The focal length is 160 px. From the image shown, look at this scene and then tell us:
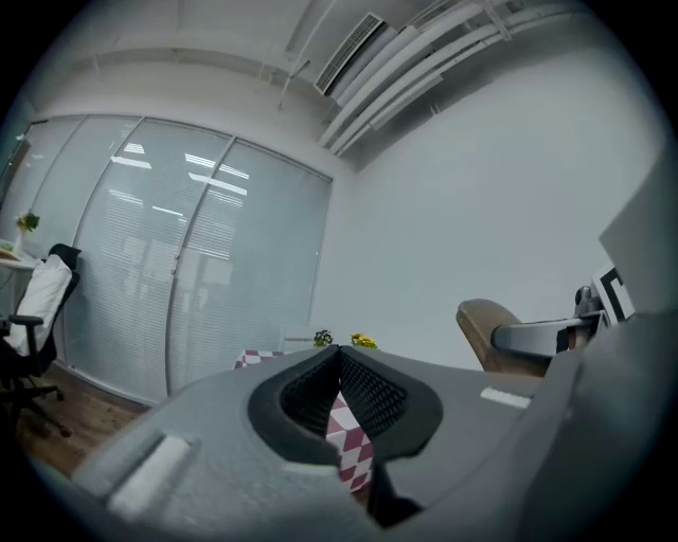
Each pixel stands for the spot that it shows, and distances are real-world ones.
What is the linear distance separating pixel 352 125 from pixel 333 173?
0.535m

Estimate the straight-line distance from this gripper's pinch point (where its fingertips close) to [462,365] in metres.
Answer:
0.812

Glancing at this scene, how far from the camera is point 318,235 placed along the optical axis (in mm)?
1468

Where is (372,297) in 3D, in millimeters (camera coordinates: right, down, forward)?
(249, 212, 1162)

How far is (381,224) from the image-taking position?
1.253 metres

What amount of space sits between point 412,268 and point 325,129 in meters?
1.961

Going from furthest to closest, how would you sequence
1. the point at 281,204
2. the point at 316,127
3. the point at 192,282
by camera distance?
the point at 316,127
the point at 281,204
the point at 192,282

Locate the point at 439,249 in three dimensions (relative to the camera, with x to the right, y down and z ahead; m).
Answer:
(0.564, -0.114, 0.811)

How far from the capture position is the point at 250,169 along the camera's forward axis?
1.161 meters

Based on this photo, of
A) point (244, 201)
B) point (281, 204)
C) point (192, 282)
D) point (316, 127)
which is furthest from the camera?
point (316, 127)

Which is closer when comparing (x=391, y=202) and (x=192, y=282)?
(x=192, y=282)

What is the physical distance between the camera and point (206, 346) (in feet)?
2.932

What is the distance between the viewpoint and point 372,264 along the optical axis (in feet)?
4.079

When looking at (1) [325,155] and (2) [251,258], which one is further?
(1) [325,155]

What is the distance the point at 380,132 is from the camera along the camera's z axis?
1.564 metres

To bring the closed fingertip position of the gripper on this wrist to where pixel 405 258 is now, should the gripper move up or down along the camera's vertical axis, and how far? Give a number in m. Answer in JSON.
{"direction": "up", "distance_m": 0.124}

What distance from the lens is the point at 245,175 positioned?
1.137 m

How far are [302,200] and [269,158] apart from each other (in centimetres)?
52.8

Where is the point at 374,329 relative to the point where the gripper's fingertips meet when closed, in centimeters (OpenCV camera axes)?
(24.2, 36.9, 95.7)

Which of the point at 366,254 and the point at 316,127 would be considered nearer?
the point at 366,254

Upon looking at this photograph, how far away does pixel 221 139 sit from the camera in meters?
1.007

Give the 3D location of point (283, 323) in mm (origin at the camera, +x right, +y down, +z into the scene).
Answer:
(-450, 439, 1225)

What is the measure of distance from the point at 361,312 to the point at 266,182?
1.371 metres

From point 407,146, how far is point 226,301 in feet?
6.426

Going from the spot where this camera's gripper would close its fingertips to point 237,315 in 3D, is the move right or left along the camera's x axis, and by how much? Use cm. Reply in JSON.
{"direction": "left", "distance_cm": 75.5}

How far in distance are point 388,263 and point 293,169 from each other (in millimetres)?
1245

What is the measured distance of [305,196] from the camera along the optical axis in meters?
1.429
